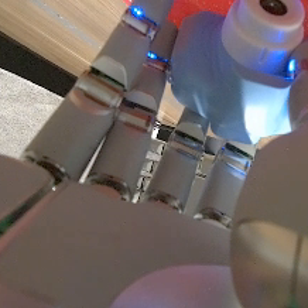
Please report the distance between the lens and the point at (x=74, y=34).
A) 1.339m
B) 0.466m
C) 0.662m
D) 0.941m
B) 0.466m
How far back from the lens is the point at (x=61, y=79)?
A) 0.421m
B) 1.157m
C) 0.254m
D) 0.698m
D) 0.698m
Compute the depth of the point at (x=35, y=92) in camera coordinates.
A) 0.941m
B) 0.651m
B) 0.651m
